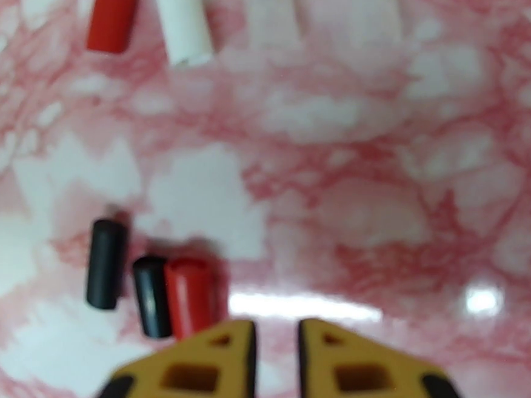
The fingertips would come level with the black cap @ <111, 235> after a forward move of 5.2 cm.
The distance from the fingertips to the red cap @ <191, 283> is 5.2 cm.
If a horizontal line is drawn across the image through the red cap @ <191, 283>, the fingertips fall below it.
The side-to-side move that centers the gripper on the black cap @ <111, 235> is 6.7 cm to the left.
